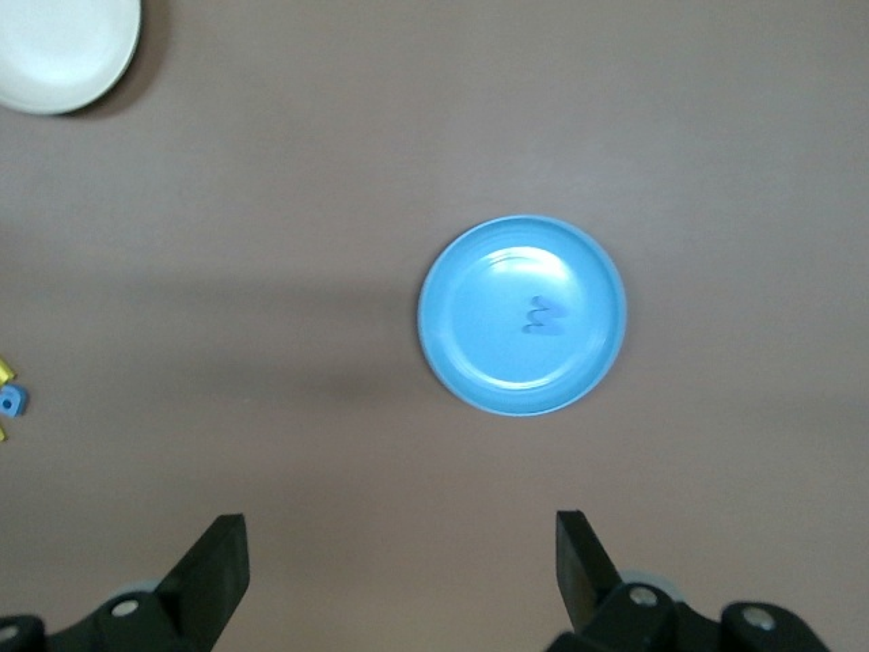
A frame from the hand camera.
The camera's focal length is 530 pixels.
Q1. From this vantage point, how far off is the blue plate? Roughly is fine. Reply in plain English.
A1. The range from the camera to the blue plate is 21 in.

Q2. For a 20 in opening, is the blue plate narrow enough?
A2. yep

